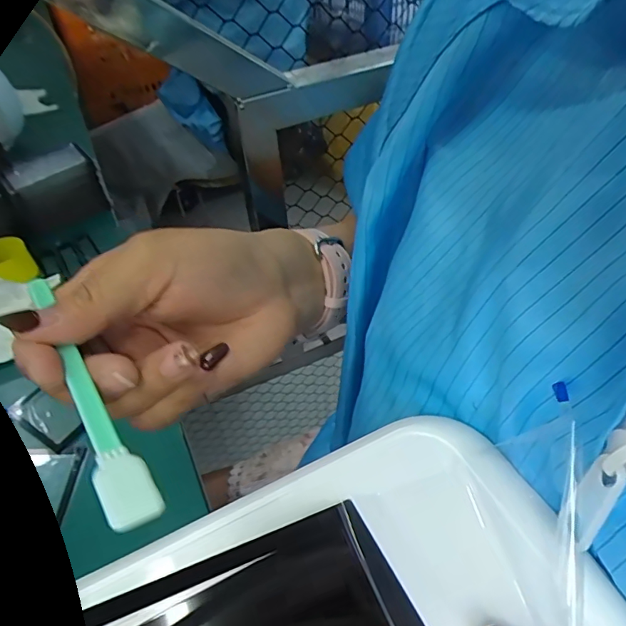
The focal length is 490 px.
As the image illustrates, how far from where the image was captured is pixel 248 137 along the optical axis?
0.320 meters

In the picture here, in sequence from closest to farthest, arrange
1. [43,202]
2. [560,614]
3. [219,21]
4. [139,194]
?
[560,614]
[219,21]
[43,202]
[139,194]

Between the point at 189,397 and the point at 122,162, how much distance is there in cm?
101.1

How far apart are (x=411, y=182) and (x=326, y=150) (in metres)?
0.201

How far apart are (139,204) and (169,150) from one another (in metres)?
0.291

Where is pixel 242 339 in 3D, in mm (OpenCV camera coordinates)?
(-31, 12, 213)

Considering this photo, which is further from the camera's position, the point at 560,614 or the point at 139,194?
the point at 139,194

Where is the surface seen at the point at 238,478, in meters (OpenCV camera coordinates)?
(-0.074, 0.163, 0.481)

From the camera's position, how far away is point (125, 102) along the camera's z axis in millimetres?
1279

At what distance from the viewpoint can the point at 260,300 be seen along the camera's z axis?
209mm

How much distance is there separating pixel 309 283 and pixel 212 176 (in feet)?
3.050

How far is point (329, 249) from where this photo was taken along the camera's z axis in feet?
0.845

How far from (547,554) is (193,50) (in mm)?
283

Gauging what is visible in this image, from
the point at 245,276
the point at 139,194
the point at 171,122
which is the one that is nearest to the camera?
the point at 245,276

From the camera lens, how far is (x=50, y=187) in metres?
0.483

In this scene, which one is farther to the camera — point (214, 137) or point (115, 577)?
point (214, 137)

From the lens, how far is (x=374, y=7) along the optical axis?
1.061 feet

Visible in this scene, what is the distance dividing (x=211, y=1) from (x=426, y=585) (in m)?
0.305

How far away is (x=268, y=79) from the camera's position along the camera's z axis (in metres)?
0.299

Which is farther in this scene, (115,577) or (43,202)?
(43,202)

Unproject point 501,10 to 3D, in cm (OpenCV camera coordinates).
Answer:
(6.0, -9.7, 15.5)

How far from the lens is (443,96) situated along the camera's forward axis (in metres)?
0.172

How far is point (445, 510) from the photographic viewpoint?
0.137m
